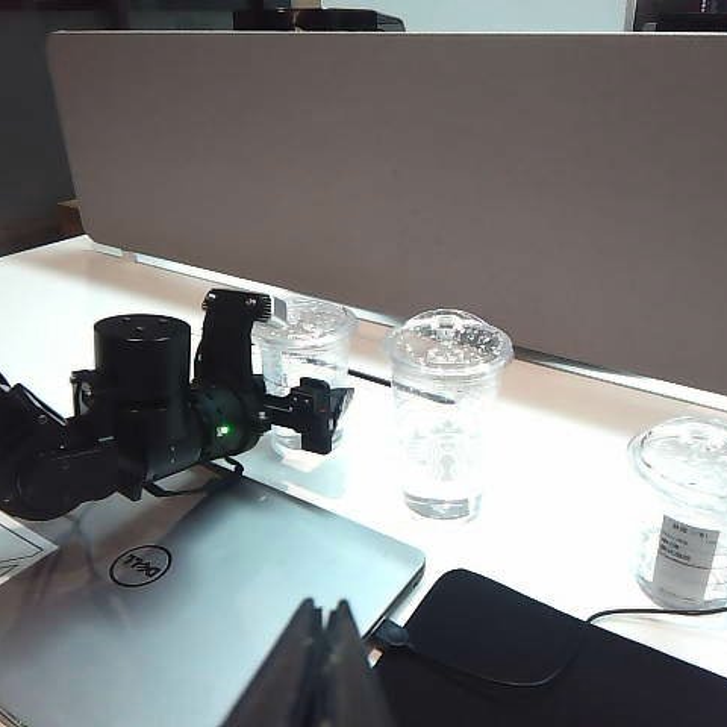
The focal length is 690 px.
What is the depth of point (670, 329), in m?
0.695
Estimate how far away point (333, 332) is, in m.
0.560
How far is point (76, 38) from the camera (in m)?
1.001
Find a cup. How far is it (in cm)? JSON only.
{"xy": [447, 355], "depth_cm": 48.5}
